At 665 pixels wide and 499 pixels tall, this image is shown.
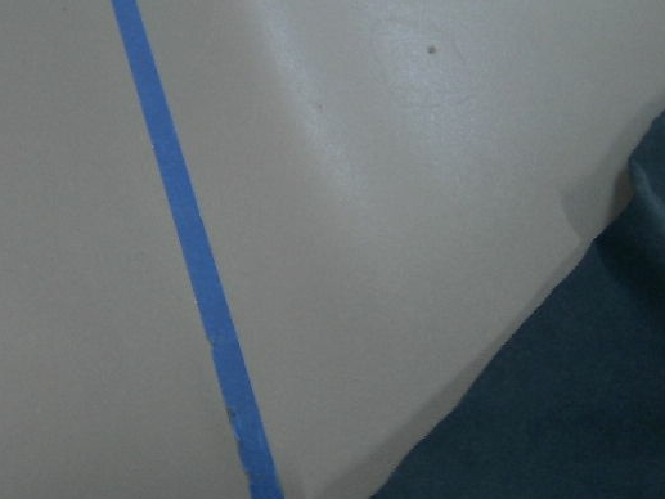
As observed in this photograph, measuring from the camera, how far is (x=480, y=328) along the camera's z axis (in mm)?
223

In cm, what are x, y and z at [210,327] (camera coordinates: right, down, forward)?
(-4.3, 2.7, 20.6)

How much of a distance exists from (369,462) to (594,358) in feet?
0.30

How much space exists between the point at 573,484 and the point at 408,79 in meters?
0.17

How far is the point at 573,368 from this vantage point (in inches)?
8.69

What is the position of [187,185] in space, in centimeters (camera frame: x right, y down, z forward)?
(-5.5, -2.4, 22.4)

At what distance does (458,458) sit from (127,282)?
0.13 metres

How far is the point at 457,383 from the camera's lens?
0.701 ft

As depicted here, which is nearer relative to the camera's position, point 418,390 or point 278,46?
point 418,390

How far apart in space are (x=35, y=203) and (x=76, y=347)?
0.06 meters

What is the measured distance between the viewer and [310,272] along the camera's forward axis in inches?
8.64

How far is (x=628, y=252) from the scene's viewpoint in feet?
0.77

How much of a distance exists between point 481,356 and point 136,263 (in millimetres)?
129

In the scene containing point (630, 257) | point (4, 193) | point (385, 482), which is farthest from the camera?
point (630, 257)

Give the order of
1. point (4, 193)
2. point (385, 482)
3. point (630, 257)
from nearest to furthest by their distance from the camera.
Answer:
point (385, 482) → point (4, 193) → point (630, 257)

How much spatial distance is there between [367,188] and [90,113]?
0.365 feet

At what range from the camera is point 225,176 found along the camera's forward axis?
0.23 m

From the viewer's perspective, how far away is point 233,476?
191 mm

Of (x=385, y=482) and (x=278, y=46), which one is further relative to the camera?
(x=278, y=46)

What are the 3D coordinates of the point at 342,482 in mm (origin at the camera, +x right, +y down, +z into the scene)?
(3, 77, 196)

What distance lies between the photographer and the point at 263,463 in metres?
0.19

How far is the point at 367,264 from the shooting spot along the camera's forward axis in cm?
22.4
